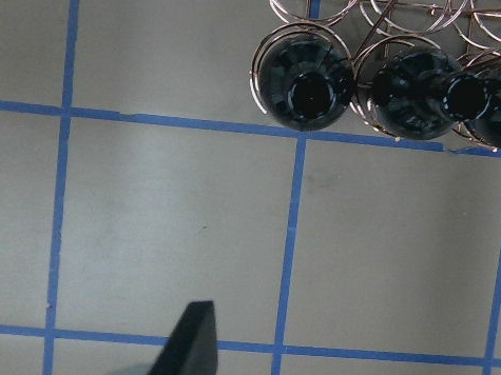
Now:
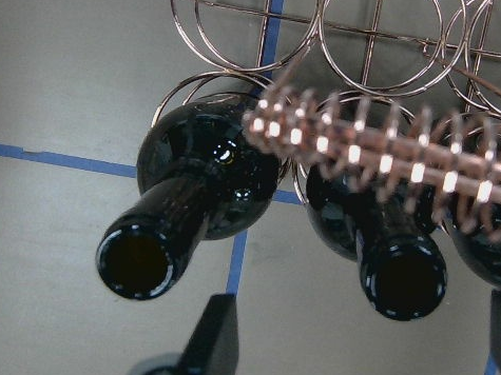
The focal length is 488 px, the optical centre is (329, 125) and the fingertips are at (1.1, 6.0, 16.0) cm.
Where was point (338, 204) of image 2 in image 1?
[402, 97]
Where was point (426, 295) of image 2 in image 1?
[477, 98]
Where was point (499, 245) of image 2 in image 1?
out of view
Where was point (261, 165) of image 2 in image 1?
[345, 77]
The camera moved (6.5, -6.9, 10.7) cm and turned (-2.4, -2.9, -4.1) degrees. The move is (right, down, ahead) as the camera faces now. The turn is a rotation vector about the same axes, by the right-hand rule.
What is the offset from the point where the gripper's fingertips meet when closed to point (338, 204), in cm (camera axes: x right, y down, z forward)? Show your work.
In image 1: (402, 97)
Lens distortion: small
Corrected for the turn = (402, 97) rotated by (2.4, 2.9, 4.1) degrees = (430, 82)
Disparity in y = 82 - 204 = -122 px
Pixels from centre = 82 - 125 = -43 px
Depth = (focal length · move down - pixels from centre · move ahead) / disparity = (488 · (-6.9) - (-43) · 10.7) / (-122) = (-3367.2 - (-460.1)) / (-122) = -2907.1 / (-122) = 23.8 cm
Right of the camera = (x - centre x) · depth / focal length = (338 - 329) · 23.8 / 488 = 0.4 cm
Down from the camera = (y - centre y) · depth / focal length = (204 - 125) · 23.8 / 488 = 3.9 cm
From the fingertips = (right, down, depth) - fingertips = (0.4, 3.9, 23.8) - (1.1, 6.0, 16.0) = (-0.7, -2.1, 7.8) cm
If I closed now, would that point be between the fingertips? no
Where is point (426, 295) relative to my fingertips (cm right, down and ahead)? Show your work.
In image 1: (477, 98)
Lens distortion: small
Corrected for the turn = (477, 98) rotated by (2.4, 2.9, 4.1) degrees = (507, 89)
Disparity in y = 89 - 295 = -206 px
Pixels from centre = 89 - 125 = -36 px
Depth = (focal length · move down - pixels from centre · move ahead) / disparity = (488 · (-6.9) - (-36) · 10.7) / (-206) = (-3367.2 - (-385.2)) / (-206) = -2982 / (-206) = 14.5 cm
Right of the camera = (x - centre x) · depth / focal length = (426 - 329) · 14.5 / 488 = 2.9 cm
Down from the camera = (y - centre y) · depth / focal length = (295 - 125) · 14.5 / 488 = 5.1 cm
From the fingertips = (right, down, depth) - fingertips = (2.9, 5.1, 14.5) - (1.1, 6.0, 16.0) = (1.8, -0.9, -1.5) cm
If I closed now, would that point be between the fingertips? maybe
